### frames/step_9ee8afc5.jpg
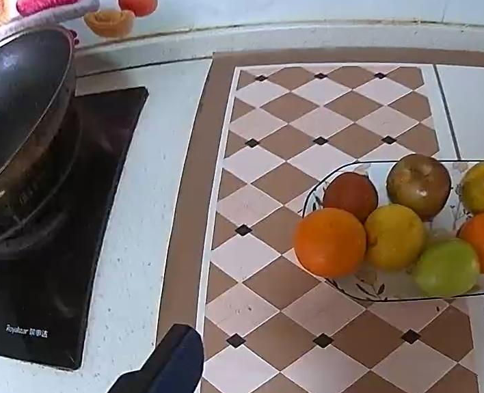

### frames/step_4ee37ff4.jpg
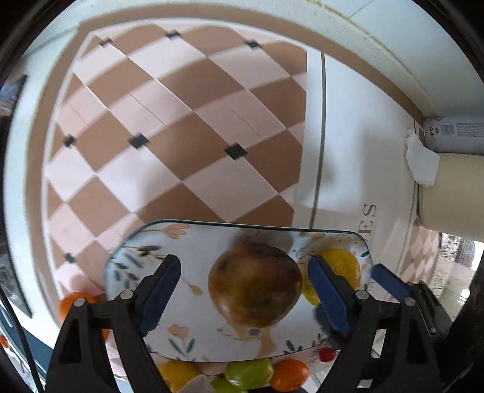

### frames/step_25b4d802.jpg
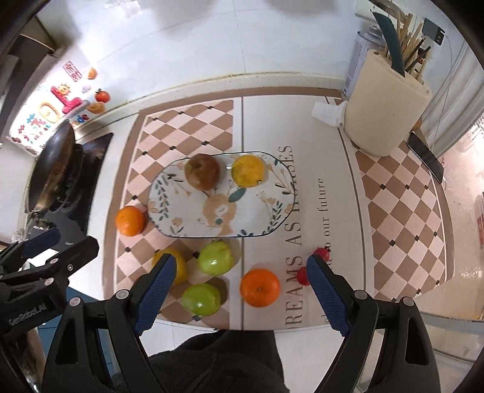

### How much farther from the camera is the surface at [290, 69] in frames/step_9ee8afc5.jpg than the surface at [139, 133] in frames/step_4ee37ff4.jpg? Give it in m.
0.453 m

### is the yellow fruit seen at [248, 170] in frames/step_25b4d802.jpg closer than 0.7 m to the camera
yes

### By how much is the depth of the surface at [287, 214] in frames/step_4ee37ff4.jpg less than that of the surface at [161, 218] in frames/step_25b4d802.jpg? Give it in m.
0.166 m

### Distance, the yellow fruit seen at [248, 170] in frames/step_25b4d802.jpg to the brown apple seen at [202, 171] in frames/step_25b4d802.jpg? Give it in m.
0.076 m

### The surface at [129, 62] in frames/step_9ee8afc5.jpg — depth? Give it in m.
0.655 m

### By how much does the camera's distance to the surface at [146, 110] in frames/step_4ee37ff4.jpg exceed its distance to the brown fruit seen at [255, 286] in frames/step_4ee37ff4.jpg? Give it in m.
0.024 m

